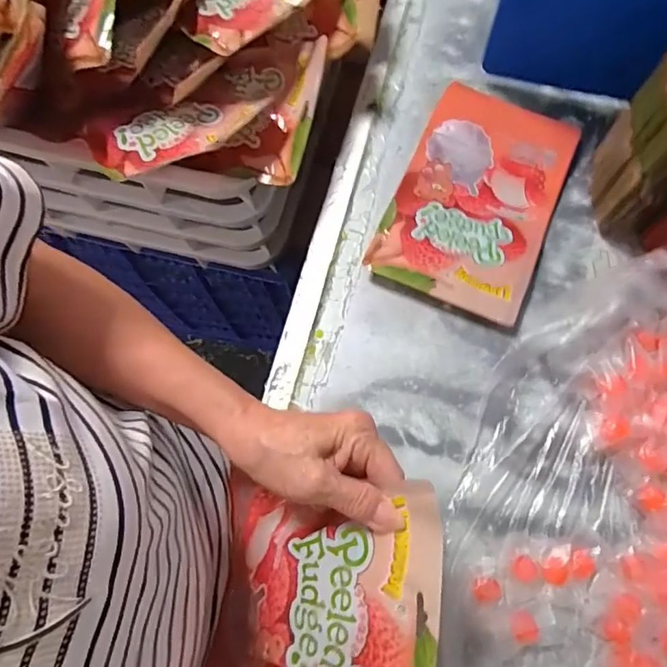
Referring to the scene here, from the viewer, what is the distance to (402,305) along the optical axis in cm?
48.3

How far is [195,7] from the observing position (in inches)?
19.67

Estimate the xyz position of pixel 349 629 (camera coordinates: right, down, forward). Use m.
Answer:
(0.012, 0.176, 0.299)

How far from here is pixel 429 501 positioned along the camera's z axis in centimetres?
29.4

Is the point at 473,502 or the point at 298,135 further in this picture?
the point at 298,135

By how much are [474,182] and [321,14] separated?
0.23 meters

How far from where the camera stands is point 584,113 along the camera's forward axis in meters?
0.55

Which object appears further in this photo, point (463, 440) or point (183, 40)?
point (183, 40)

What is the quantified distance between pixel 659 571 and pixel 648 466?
0.08 m

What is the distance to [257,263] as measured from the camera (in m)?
0.68

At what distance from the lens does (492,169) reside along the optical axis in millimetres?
516

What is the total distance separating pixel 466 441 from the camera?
43.8 cm

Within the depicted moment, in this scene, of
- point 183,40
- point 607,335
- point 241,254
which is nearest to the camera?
point 607,335

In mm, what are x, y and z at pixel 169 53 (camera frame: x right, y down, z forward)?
(-160, -282, 523)

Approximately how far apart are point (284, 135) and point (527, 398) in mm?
342

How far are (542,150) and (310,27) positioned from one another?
0.27 m

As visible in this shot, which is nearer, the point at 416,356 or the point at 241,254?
the point at 416,356

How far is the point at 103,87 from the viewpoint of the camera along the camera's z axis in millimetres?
501

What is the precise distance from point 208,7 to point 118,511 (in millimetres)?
461

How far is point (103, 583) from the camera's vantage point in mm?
239

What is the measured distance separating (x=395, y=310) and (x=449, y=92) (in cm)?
25.8

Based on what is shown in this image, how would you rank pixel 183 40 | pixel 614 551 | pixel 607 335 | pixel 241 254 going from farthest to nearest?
pixel 241 254 → pixel 183 40 → pixel 607 335 → pixel 614 551

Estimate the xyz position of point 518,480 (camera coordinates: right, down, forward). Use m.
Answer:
(0.165, 0.130, 0.425)
